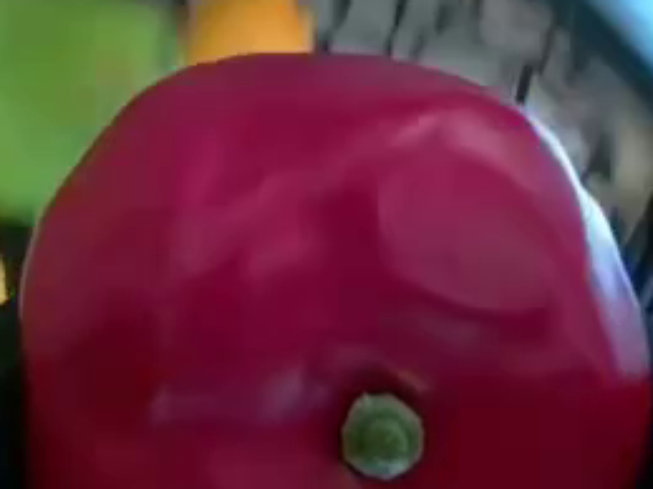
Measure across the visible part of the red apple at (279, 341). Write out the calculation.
Real size ≈ 5.6 cm
Edges: (23, 341), (646, 341)
Apparent size = 646 - 23 = 623 px
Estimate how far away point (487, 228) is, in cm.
6.8
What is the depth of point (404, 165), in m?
0.068
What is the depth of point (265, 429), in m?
0.066
